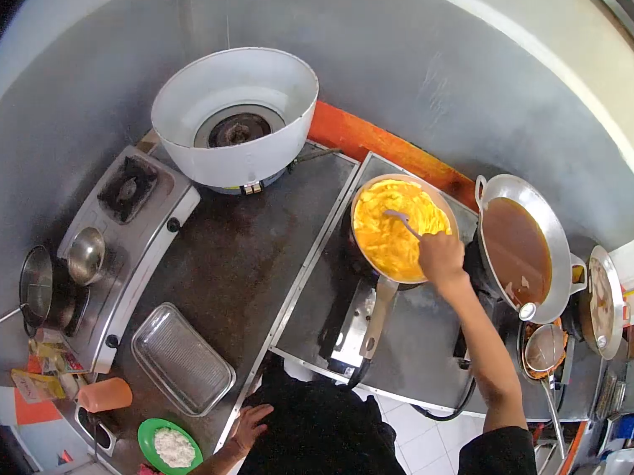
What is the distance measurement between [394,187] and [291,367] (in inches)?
22.65

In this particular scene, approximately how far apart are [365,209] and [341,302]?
0.912 feet

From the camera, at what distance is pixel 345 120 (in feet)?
3.458

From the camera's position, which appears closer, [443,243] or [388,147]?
[443,243]

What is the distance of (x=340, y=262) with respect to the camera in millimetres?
787

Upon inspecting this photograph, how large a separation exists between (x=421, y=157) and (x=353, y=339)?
798 mm

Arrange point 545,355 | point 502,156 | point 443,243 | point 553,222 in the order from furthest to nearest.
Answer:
point 502,156 > point 553,222 > point 545,355 > point 443,243

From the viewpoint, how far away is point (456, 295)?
0.364 m

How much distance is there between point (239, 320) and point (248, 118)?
0.665 meters

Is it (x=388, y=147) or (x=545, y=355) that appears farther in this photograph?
(x=388, y=147)

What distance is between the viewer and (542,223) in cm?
68.1

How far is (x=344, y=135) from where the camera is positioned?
44.42 inches

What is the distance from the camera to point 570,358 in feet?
2.064

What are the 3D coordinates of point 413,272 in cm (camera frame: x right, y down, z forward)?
(24.2, 8.8, 61.3)

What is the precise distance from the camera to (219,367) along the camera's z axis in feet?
1.984

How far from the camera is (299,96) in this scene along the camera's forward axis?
2.642ft

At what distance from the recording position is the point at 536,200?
0.676 metres

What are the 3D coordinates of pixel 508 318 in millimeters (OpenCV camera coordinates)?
(656, 290, 680)

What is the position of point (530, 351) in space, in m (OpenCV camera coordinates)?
(0.706, 0.400, 0.581)

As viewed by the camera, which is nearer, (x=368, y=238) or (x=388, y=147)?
(x=368, y=238)

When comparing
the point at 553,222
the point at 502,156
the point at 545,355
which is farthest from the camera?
the point at 502,156

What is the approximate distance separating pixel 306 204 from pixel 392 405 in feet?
4.375

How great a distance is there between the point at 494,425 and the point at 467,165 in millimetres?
976
